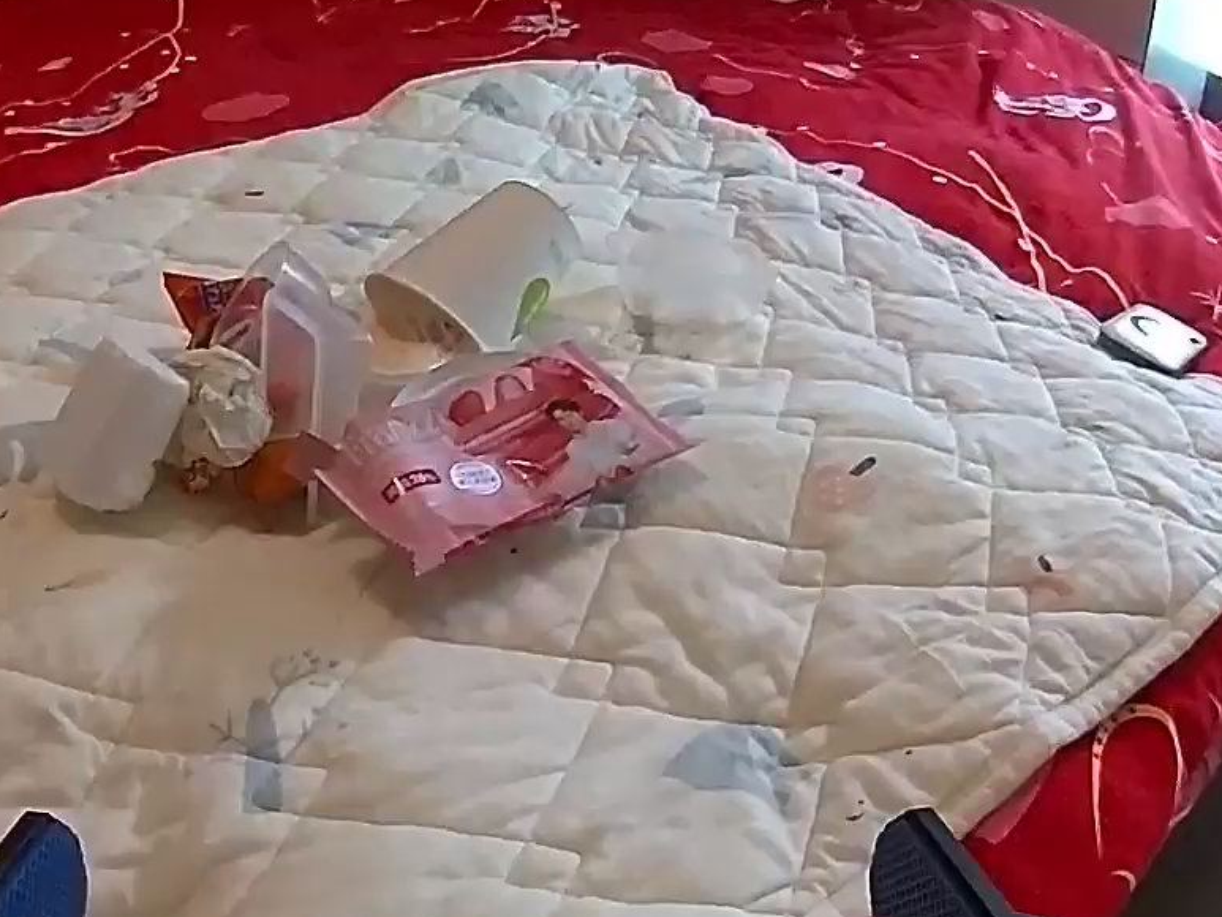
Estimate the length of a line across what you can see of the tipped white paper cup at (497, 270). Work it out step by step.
Actual size ~ 9.9 cm
Opposite edges: (395, 340), (570, 221)
Size in the image = sqrt((570 - 395)**2 + (340 - 221)**2) = 212 px
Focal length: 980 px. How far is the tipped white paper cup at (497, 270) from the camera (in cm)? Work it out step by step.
Distance = focal length * actual size / size in the image = 980 * 9.9 / 212 = 45.8 cm
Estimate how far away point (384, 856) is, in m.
0.25
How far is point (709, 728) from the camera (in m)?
0.29
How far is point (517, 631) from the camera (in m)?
0.32
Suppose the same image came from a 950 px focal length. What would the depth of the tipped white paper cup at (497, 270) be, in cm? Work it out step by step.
Distance = focal length * actual size / size in the image = 950 * 9.9 / 212 = 44.4 cm
